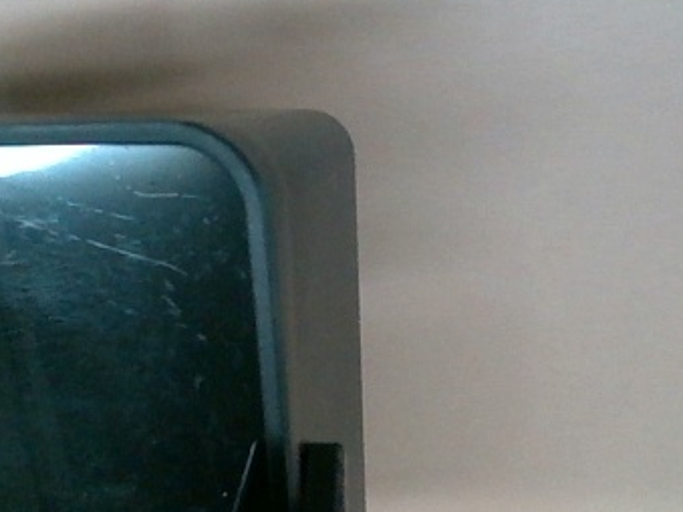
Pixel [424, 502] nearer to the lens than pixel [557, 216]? no
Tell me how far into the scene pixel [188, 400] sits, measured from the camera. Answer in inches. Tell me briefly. Roughly 8.7 inches from the viewpoint.
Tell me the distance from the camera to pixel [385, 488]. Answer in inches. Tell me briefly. Roughly 16.8 inches from the viewpoint.
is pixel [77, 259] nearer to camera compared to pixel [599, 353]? yes
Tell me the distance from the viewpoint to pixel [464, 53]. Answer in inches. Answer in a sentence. It's roughly 13.3 inches from the lens.
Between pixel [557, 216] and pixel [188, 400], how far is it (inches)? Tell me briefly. Roughly 8.2 inches.
